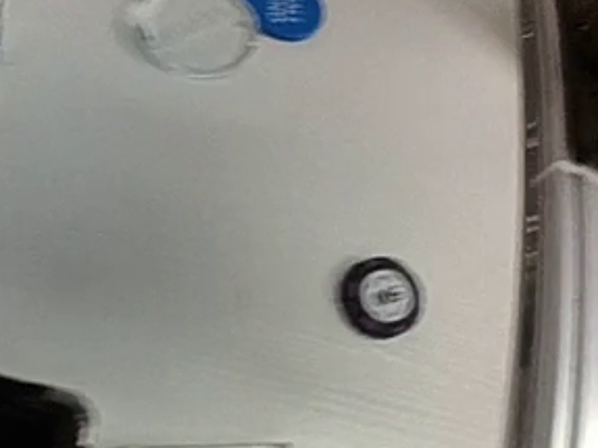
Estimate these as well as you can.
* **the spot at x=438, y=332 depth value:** 35.2 cm
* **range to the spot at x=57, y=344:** 28.2 cm
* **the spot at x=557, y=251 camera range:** 39.2 cm
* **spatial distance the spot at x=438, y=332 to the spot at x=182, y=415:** 13.7 cm
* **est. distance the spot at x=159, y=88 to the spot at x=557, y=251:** 23.8 cm
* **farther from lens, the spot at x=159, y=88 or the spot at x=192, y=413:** the spot at x=159, y=88
